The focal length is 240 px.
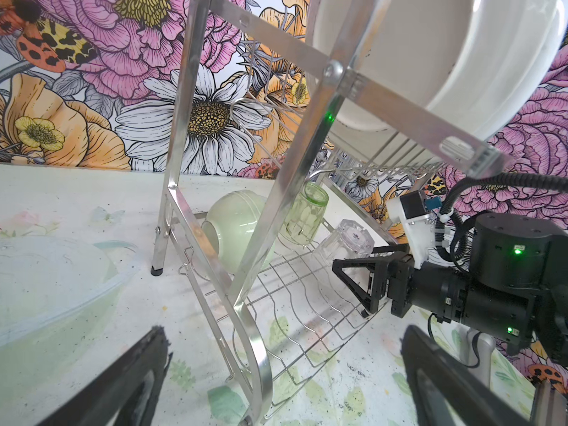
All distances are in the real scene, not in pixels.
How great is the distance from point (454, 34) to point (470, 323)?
0.27 metres

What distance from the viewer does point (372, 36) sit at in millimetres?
111

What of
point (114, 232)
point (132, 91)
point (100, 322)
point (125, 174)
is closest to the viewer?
point (100, 322)

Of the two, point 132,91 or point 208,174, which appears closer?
point 132,91

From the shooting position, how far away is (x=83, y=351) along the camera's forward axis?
264 millimetres

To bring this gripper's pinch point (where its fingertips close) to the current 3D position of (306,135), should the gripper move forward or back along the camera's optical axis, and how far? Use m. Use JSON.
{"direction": "forward", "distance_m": 0.033}

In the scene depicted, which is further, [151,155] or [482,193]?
[482,193]

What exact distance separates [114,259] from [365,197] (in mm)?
780

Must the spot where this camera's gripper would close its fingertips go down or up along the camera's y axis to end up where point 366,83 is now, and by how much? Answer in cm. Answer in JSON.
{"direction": "up", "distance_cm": 10.6}

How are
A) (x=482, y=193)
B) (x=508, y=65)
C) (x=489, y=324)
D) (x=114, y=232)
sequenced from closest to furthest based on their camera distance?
(x=508, y=65)
(x=489, y=324)
(x=114, y=232)
(x=482, y=193)

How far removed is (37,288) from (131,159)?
0.30 m

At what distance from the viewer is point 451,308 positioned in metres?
0.28

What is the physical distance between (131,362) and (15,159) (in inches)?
22.38

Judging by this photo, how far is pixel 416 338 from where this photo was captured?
3.51 inches

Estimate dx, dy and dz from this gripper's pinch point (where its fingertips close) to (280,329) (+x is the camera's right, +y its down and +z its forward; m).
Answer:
(-0.006, 0.120, 0.280)

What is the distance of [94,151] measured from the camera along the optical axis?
1.563 feet

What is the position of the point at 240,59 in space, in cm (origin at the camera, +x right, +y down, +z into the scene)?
(-9.3, -30.7, 50.3)

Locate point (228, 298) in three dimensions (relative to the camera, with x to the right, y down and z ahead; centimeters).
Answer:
(-4.6, 6.5, 20.0)

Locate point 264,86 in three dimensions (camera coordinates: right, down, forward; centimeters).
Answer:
(-4.7, -28.5, 56.7)

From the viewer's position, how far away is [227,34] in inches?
18.21

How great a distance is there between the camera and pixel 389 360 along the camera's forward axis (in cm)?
41.8

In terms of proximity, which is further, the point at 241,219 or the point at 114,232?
the point at 114,232

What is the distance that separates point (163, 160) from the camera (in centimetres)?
55.7

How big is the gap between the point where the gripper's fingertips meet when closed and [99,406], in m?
0.06

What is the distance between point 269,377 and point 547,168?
729 millimetres

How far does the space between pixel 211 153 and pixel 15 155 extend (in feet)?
1.13

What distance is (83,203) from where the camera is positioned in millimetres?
398
